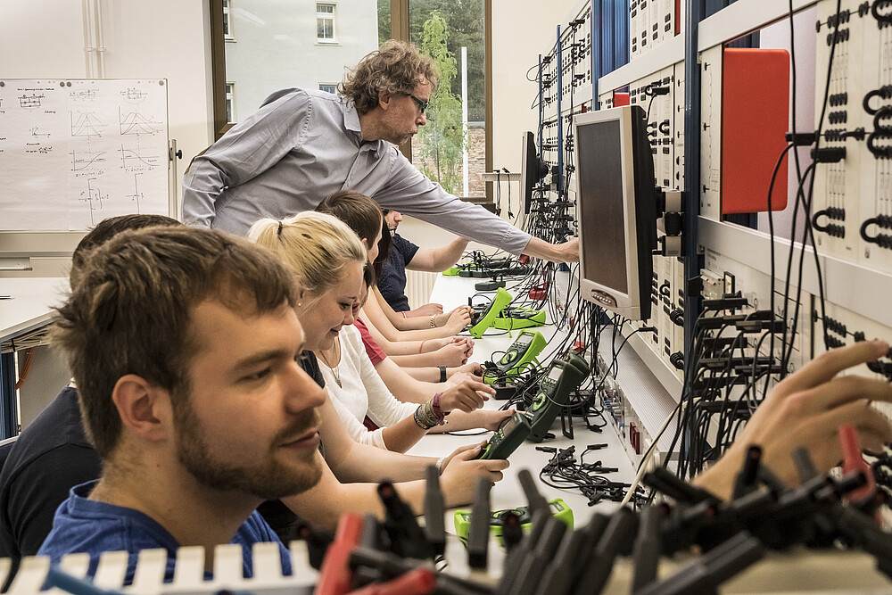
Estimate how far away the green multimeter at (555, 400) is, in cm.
186.2
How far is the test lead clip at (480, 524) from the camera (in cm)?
46.4
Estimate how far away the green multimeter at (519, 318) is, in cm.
341.2
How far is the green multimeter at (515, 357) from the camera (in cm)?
255.7
